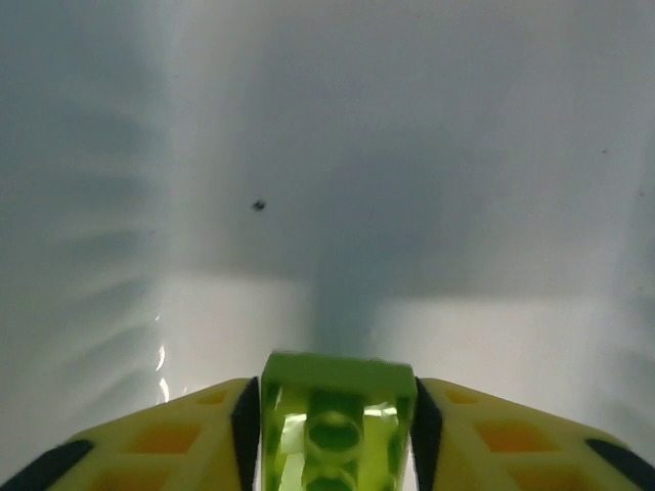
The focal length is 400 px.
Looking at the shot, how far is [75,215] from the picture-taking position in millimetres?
95

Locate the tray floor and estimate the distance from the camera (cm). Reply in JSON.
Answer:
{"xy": [409, 205], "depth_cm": 11.2}

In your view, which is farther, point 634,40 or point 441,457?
point 634,40

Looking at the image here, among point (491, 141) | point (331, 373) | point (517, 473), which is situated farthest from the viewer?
point (491, 141)

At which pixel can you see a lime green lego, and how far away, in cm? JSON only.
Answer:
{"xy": [338, 419], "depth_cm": 8.2}

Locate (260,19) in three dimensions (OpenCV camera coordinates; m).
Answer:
(-0.018, -0.061, 0.106)

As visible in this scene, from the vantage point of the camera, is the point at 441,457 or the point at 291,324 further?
the point at 291,324

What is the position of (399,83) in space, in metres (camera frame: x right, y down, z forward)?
(0.019, -0.044, 0.106)

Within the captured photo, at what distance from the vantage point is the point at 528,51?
0.100 meters

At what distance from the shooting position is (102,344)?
10.8 centimetres

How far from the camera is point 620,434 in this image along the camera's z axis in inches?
4.24

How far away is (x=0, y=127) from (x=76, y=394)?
65mm

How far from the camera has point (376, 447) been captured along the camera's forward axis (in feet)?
0.280

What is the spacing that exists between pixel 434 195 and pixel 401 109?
0.025 metres

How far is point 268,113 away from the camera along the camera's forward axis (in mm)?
112

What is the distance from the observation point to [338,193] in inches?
4.48

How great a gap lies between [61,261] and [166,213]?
0.032 meters

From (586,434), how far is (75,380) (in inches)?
4.38

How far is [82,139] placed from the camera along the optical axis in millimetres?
95
